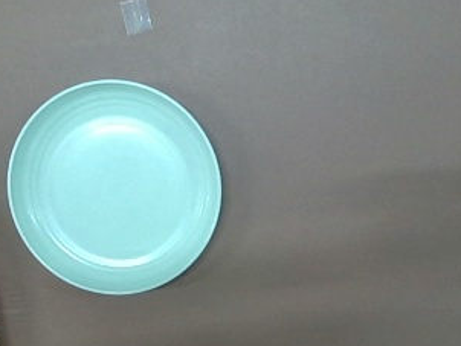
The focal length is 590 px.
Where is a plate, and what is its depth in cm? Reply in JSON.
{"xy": [112, 185], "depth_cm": 56.1}
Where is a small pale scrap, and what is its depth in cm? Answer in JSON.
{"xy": [136, 17], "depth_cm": 53.5}
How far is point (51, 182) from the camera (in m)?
0.562
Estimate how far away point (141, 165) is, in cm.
55.6
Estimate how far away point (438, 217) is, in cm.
55.6
